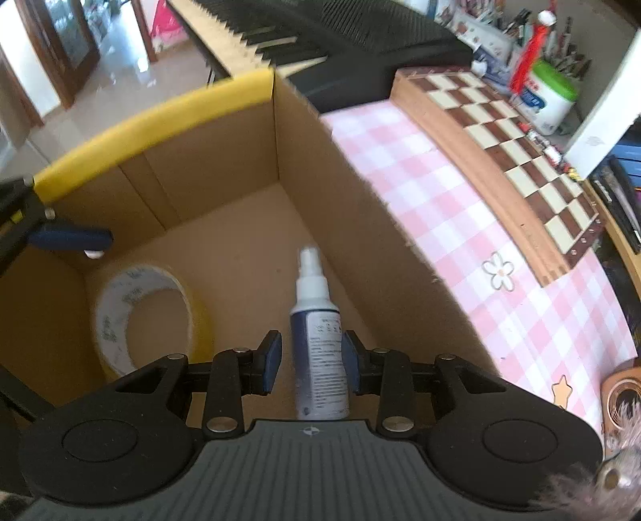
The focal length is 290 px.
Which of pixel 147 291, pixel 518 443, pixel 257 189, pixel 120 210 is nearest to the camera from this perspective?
pixel 518 443

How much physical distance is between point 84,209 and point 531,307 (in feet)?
1.294

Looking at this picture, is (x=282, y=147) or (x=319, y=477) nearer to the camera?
(x=319, y=477)

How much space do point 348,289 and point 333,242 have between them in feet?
0.126

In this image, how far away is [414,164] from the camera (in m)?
0.288

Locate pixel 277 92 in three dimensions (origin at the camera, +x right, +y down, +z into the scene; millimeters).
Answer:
(-21, -116, 176)

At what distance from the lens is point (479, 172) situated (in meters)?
0.260

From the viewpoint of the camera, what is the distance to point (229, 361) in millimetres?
86

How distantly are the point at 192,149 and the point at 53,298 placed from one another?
0.496 feet

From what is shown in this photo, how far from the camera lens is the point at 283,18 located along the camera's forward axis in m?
0.389

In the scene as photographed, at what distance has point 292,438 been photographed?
0.172 ft

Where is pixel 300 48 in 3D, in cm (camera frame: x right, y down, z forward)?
(-1.3, -32.1, 35.7)

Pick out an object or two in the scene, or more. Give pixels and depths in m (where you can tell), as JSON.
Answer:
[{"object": "chessboard", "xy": [517, 140], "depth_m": 0.256}, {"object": "checked tablecloth", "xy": [461, 225], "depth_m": 0.260}, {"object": "spray bottle", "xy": [319, 321]}]

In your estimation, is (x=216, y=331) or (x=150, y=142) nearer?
(x=150, y=142)

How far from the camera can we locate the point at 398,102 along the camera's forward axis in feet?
1.053

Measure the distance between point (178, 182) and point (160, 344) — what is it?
0.127 meters

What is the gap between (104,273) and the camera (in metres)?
0.226

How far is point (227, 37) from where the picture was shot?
390mm
